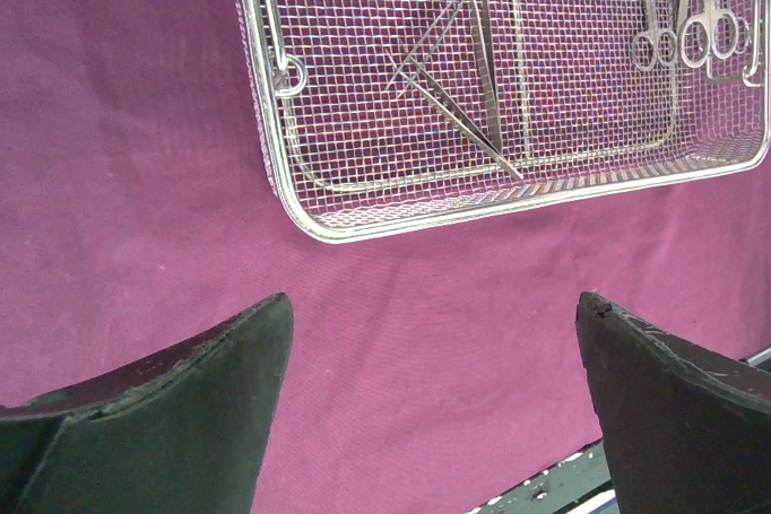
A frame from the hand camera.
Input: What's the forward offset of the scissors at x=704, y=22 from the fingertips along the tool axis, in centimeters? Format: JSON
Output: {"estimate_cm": 30.7}
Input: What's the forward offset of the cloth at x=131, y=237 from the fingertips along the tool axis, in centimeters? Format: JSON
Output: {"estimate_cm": 7.1}
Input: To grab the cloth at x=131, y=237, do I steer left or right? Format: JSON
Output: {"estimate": "left"}
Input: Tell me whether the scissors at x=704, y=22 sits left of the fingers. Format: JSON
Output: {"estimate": false}
